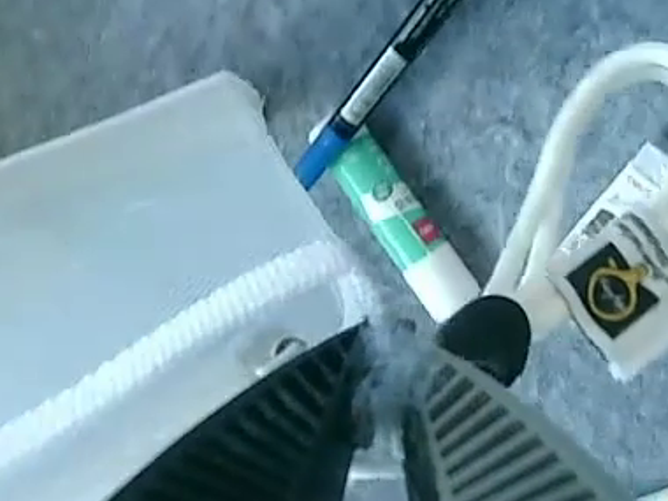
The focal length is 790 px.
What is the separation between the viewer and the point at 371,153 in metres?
0.291

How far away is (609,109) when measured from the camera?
0.242 metres

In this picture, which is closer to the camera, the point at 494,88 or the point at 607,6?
the point at 607,6

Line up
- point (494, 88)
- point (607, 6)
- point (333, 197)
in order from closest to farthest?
point (607, 6), point (494, 88), point (333, 197)

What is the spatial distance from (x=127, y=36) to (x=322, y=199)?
12.2cm

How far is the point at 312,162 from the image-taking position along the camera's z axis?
11.59 inches

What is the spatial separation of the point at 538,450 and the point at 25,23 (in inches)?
15.12

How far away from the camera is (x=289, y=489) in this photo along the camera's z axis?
0.313 feet

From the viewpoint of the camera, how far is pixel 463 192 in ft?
0.936

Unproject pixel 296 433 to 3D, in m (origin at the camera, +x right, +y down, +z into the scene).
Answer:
(-0.005, 0.023, 0.104)

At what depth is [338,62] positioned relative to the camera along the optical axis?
0.299m

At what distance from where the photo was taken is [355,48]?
0.292 metres

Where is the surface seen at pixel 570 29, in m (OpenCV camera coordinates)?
(0.074, -0.069, 0.240)

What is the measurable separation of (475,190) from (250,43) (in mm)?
113

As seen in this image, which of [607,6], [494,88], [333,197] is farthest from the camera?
[333,197]

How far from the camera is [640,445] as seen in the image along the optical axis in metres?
0.277

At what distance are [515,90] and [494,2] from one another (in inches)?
1.17

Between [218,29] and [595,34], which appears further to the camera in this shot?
[218,29]

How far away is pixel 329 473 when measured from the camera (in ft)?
0.356

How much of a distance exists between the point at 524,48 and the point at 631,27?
0.036 metres

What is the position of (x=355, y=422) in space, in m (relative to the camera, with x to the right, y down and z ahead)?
(0.003, 0.025, 0.119)

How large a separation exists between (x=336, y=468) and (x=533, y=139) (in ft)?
0.578
